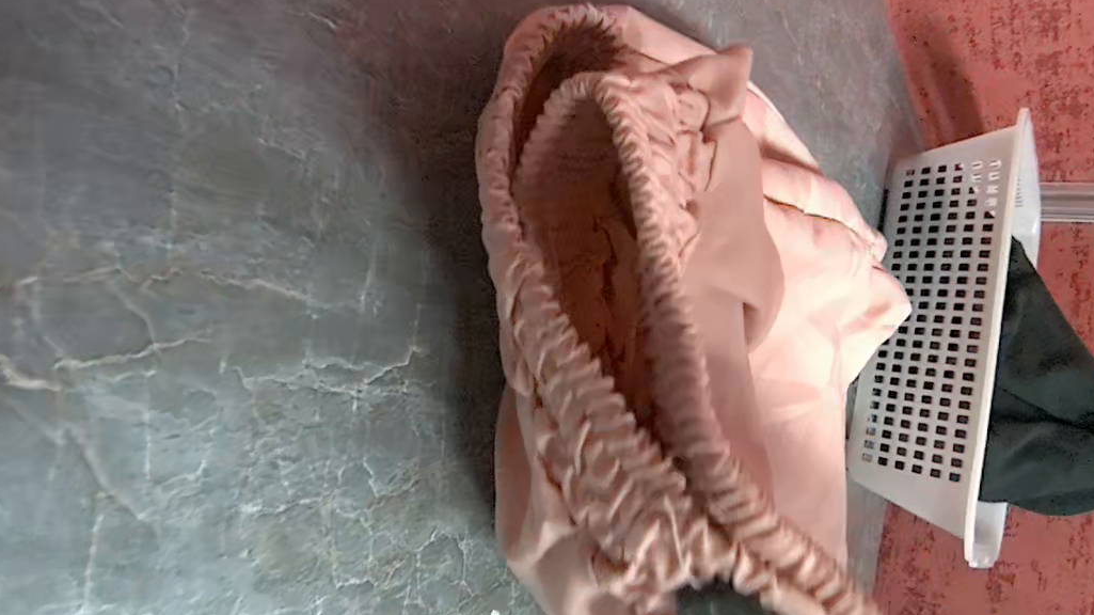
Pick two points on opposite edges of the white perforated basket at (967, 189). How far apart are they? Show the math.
Physical size ≈ 29.7 cm
Opposite edges: (922, 518), (970, 139)
Size in the image = √((970 - 922)² + (518 - 139)²) = 382 px
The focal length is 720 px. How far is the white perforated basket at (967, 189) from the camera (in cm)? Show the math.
Depth = focal length × physical size / size in the image = 720 × 29.7 / 382 = 56.0 cm
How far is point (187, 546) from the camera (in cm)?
17.2
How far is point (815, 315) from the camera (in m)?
0.43
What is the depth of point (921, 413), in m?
0.58
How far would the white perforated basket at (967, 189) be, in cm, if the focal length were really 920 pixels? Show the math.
Depth = focal length × physical size / size in the image = 920 × 29.7 / 382 = 71.5 cm
